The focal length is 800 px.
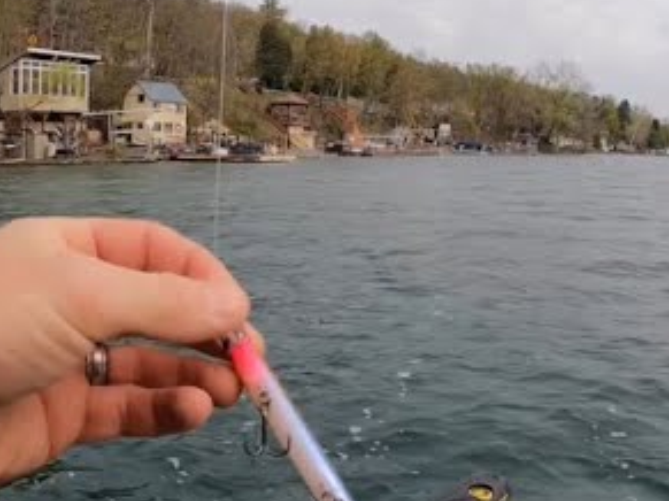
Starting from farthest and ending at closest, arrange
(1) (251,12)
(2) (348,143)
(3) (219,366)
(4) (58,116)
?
(2) (348,143) > (1) (251,12) > (4) (58,116) > (3) (219,366)

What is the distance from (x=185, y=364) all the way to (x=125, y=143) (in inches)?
1391

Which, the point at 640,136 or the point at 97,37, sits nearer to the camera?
the point at 97,37

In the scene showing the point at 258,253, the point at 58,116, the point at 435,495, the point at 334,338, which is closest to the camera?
the point at 435,495

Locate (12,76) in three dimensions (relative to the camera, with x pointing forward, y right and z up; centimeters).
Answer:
(3213, -1321, 712)

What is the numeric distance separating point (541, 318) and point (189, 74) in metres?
26.2

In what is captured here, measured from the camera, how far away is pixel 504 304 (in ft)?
52.3

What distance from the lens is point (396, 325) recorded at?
45.3ft

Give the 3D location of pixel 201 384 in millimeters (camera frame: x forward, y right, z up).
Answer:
(1514, -253, -253)

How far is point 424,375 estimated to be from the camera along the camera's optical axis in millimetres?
11006

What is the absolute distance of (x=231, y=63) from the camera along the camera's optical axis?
35.1m

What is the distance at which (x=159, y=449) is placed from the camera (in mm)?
7986

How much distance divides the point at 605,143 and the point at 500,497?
65033mm

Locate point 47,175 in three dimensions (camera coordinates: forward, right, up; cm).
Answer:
(3079, -1123, 292)

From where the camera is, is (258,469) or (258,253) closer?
(258,469)

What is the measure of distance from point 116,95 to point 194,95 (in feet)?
11.8

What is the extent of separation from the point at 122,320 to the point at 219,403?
19.1 inches

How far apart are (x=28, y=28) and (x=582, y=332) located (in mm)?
28357

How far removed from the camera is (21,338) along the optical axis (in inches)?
38.6

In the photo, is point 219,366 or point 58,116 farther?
point 58,116

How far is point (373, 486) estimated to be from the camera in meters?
7.25

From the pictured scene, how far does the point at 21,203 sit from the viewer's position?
965 inches

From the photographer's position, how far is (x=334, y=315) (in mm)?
14070
